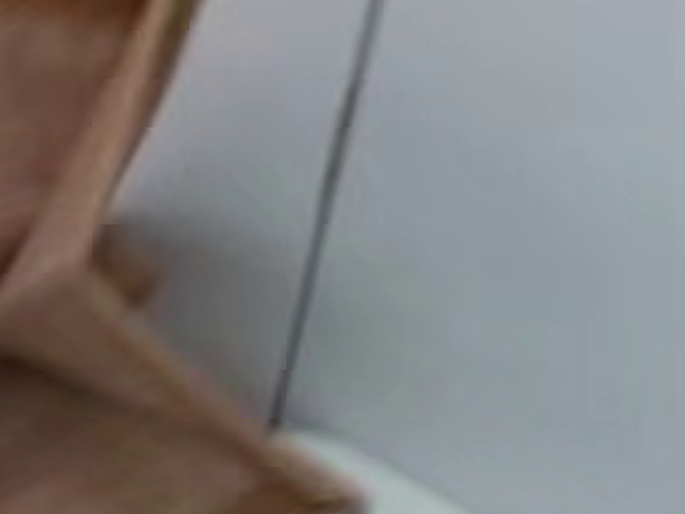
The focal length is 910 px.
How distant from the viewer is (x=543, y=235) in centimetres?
33.5

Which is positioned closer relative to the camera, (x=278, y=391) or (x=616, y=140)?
(x=616, y=140)

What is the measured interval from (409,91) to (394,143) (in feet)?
0.07

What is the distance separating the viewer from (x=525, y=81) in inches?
12.37

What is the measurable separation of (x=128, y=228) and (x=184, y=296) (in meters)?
0.04

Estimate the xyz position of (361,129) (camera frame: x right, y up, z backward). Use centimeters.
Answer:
(0.7, 4.8, -35.2)

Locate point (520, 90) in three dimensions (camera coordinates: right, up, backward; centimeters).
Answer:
(6.0, 5.6, -31.6)

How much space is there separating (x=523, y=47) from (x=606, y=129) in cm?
3.8

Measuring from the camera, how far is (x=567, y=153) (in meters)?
0.32

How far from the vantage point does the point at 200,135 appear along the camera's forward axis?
39.1 centimetres

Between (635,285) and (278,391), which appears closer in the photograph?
(635,285)

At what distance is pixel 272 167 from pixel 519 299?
0.11m

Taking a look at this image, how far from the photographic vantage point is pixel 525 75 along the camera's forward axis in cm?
31.4

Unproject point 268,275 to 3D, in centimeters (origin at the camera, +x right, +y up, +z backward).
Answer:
(-3.3, -0.8, -40.7)

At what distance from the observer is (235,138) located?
0.38 m

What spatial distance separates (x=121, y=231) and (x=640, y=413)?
0.808 feet

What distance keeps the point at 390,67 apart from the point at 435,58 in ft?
0.06

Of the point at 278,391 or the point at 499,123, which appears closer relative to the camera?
the point at 499,123

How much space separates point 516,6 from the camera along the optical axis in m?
0.31

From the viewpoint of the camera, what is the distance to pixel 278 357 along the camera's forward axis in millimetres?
426

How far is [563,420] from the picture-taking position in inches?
14.35
